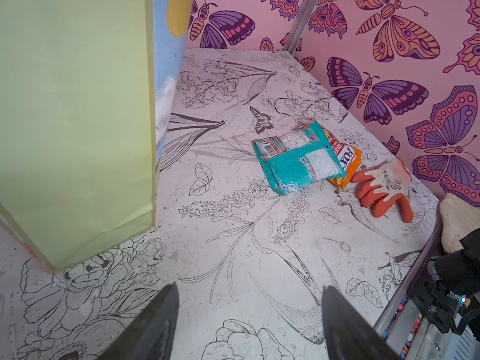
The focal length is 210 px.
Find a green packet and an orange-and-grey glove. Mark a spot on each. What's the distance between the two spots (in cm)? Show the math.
Green packet: pixel (296, 156), depth ≈ 42.8 cm
Orange-and-grey glove: pixel (384, 190), depth ≈ 48.3 cm
Gap across the image ≈ 22.5 cm
Depth gap = 48.3 - 42.8 = 5.5 cm
Distance = sqrt(gap across the image^2 + depth gap^2) = sqrt(22.5^2 + 5.5^2) = 23.2 cm
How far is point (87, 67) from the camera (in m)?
0.124
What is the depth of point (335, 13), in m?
0.712
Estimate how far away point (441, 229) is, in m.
0.505
